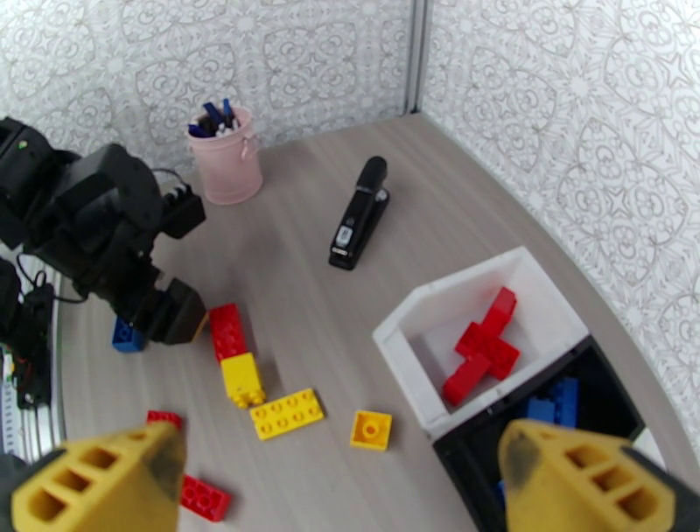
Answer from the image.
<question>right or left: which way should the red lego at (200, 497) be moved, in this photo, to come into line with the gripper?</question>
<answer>right</answer>
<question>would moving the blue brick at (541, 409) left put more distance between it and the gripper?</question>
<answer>no</answer>
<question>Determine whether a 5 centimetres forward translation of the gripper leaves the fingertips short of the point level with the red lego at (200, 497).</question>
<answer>yes</answer>
